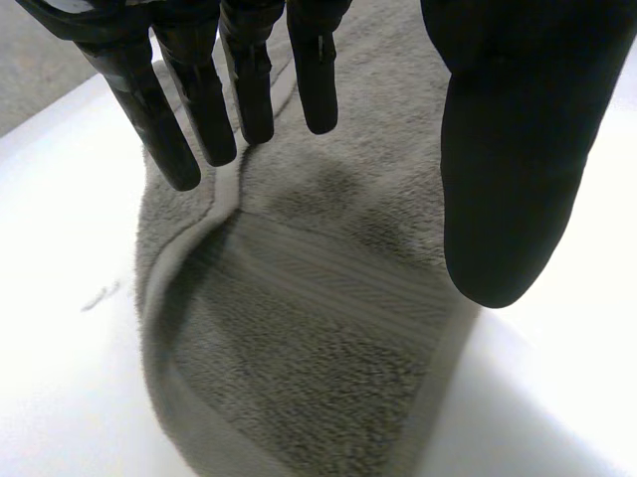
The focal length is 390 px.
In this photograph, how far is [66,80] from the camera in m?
0.632

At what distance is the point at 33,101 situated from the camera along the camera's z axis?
622mm

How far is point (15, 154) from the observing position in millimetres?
522

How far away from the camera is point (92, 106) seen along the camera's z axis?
1.762ft

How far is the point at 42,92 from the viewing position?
62.3cm

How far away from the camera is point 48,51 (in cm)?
60.3

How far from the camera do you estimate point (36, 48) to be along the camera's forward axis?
0.594 meters
